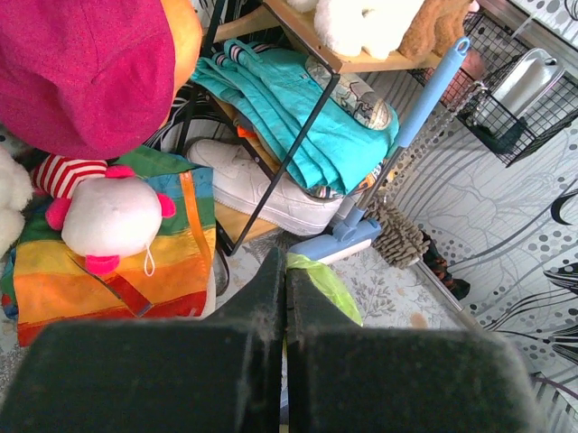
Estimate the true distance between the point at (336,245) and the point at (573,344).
About 53 centimetres.
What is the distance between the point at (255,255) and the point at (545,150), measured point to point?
About 58 centimetres.
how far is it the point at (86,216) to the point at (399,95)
About 69 centimetres.
